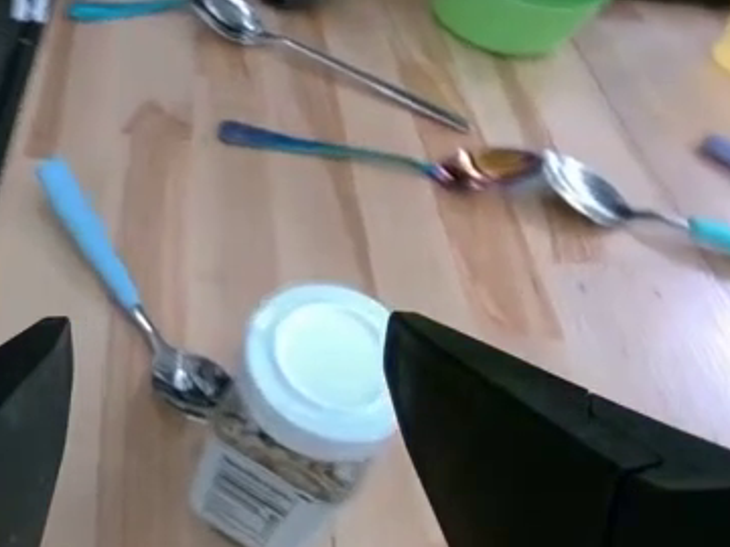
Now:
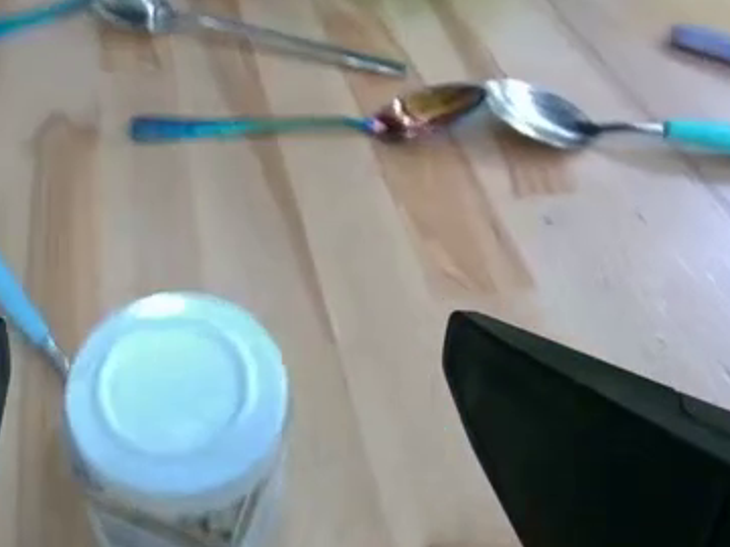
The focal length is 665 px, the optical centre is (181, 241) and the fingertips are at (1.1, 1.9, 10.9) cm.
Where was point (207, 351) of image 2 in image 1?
[360, 333]
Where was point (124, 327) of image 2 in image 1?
[297, 299]
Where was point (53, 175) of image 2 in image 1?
[147, 158]
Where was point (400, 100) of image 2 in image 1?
[467, 154]
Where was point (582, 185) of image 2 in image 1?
[614, 261]
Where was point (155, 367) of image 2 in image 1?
[322, 339]
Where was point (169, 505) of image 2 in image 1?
[320, 448]
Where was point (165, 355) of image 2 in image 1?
[329, 330]
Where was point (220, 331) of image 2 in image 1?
[369, 318]
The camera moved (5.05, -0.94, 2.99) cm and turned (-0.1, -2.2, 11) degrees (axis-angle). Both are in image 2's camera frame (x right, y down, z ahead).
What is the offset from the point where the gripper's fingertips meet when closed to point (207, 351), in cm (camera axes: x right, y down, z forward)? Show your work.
Same point in image 1: (360, 333)
Lens distortion: small
Without the rotation = (360, 333) rotated by (0.1, 2.2, -11) degrees = (402, 294)
Disparity in x = 402 − 207 = 195 px
Pixels from centre = 402 − 181 = 221 px
Depth = (focal length × move right − pixels from centre × move ahead) ÷ disparity = (665 × 5.05 − 221 × 2.99) ÷ 195 = (3358.25 − 660.79) ÷ 195 = 2697.46 ÷ 195 = 13.8 cm
Right of the camera = (x − centre x) × depth ÷ focal length = (207 − 181) × 13.8 ÷ 665 = 0.5 cm
Down from the camera = (y − centre y) × depth ÷ focal length = (351 − 241) × 13.8 ÷ 665 = 2.3 cm
Offset = (right, down, depth) − fingertips = (0.5, 2.3, 13.8) − (1.1, 1.9, 10.9) = (-0.6, 0.4, 2.9) cm
Between the fingers? no
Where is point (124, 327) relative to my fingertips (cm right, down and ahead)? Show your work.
Same point in image 1: (297, 299)
Lens distortion: small
Without the rotation = (297, 299) rotated by (0.1, 2.2, -11) degrees = (332, 272)
Disparity in x = 332 − 124 = 208 px
Pixels from centre = 332 − 181 = 151 px
Depth = (focal length × move right − pixels from centre × move ahead) ÷ disparity = (665 × 5.05 − 151 × 2.99) ÷ 208 = (3358.25 − 451.49) ÷ 208 = 2906.76 ÷ 208 = 14.0 cm
Right of the camera = (x − centre x) × depth ÷ focal length = (124 − 181) × 14.0 ÷ 665 = -1.2 cm
Down from the camera = (y − centre y) × depth ÷ focal length = (327 − 241) × 14.0 ÷ 665 = 1.8 cm
Offset = (right, down, depth) − fingertips = (-1.2, 1.8, 14.0) − (1.1, 1.9, 10.9) = (-2.3, -0.1, 3.1) cm
Between the fingers? no
